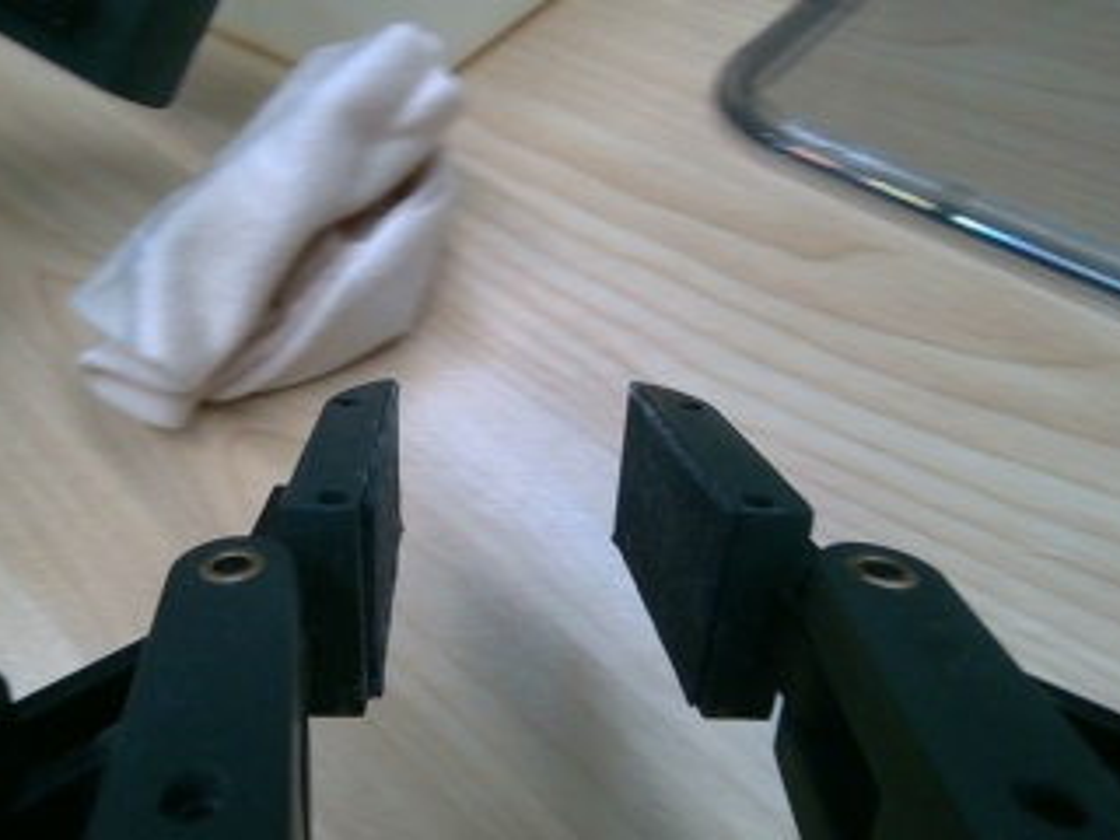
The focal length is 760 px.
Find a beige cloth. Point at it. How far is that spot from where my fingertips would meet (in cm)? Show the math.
Where the fingertips would meet: at (510, 463), depth: about 11.2 cm
Beige cloth: at (267, 274), depth: about 14.2 cm
Ahead = object depth - fingertip depth = 14.2 - 11.2 = 3.0 cm
Right of the fingertips: about -4.3 cm
Down from the fingertips: about -3.3 cm
Straight-line distance = sqrt(ahead^2 + right^2 + down^2) = sqrt(3.0^2 + (-4.3)^2 + (-3.3)^2) = 6.2 cm
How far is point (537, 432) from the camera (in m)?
0.15
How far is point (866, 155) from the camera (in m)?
0.19
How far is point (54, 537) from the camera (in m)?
0.14
